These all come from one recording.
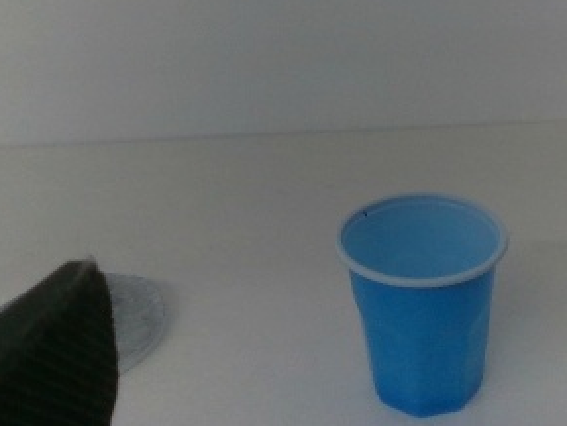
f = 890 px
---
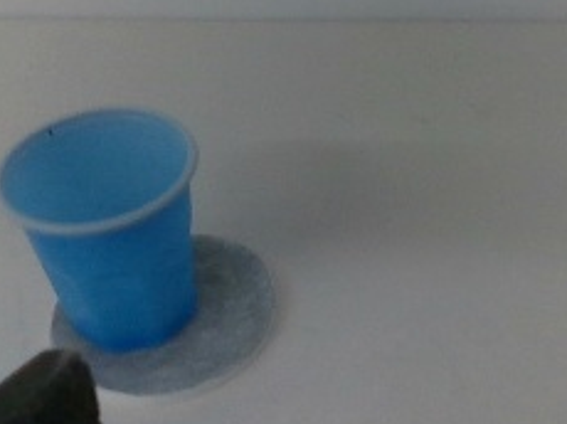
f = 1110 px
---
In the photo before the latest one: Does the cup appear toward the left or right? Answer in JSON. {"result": "right"}
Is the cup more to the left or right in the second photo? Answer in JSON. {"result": "left"}
